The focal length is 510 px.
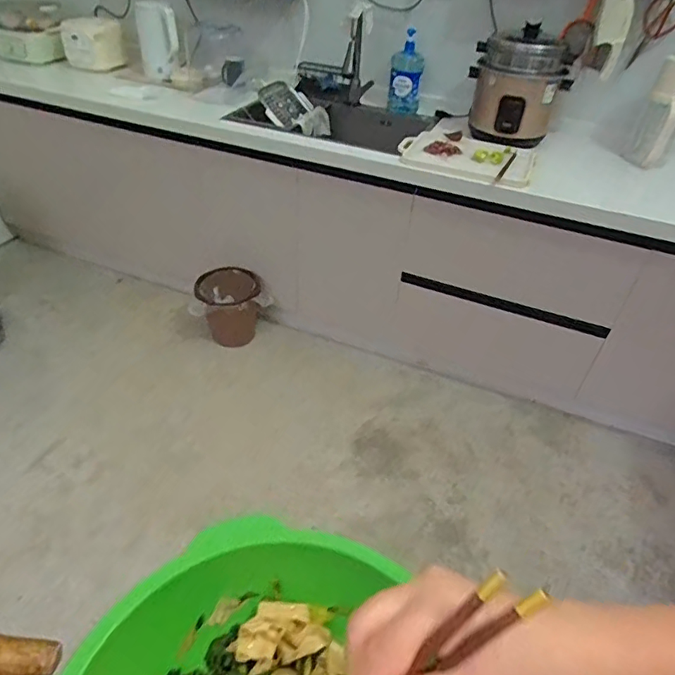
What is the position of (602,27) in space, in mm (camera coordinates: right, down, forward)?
(734, -857, 1399)

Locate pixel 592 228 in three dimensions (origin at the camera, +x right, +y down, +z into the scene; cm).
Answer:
(67.0, -28.6, 133.1)

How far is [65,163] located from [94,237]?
319mm

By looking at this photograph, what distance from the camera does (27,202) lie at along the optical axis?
82.58 inches

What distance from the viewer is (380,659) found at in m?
0.246

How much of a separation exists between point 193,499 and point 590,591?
43.28 inches

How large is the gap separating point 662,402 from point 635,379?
4.77 inches

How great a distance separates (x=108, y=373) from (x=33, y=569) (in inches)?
26.38

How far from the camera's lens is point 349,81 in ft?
5.661

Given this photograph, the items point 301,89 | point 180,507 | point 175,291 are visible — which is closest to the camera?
point 180,507

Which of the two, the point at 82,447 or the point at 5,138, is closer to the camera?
the point at 82,447

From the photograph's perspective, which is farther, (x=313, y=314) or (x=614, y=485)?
(x=313, y=314)

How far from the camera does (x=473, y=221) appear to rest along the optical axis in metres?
1.445

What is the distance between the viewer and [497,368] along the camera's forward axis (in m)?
1.806

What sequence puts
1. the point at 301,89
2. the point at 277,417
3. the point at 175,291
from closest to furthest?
1. the point at 277,417
2. the point at 301,89
3. the point at 175,291

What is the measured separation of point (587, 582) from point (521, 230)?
949 millimetres

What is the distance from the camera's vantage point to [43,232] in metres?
2.190

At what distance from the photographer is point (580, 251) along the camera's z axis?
1.398 metres

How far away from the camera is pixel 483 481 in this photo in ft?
5.033

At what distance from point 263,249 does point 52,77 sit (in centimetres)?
106.6

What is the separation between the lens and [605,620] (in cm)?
27.5

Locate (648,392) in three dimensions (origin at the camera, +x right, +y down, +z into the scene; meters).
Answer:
(1.024, 0.180, 1.664)

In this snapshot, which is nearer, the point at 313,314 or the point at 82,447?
the point at 82,447
